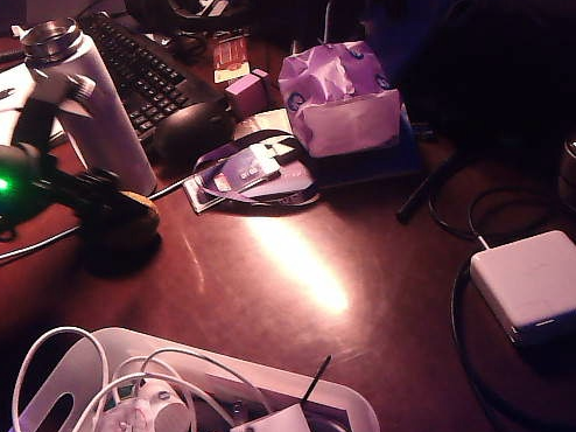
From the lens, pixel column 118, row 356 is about 37.6 centimetres away.
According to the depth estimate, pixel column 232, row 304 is 48.6 centimetres from the camera.
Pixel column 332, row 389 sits 31.8 centimetres from the camera.
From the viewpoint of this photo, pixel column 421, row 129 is 61.1 centimetres away.
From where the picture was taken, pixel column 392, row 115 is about 54.8 centimetres away.
